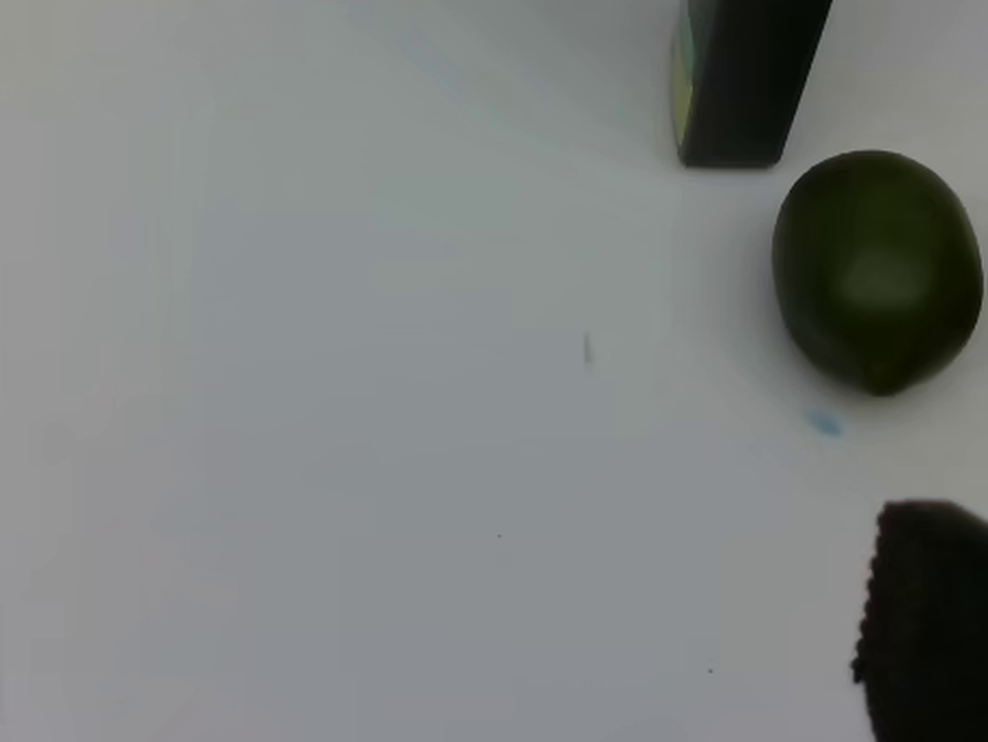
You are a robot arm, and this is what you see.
Q: To centre the green fruit near x=876, y=251, which direction would be counterproductive to pan, right or left?
1. right
2. left
A: 2.
Q: Rotating the image by a half turn, which half holds the green fruit near x=876, y=251, right or left?
1. right
2. left
A: 2.
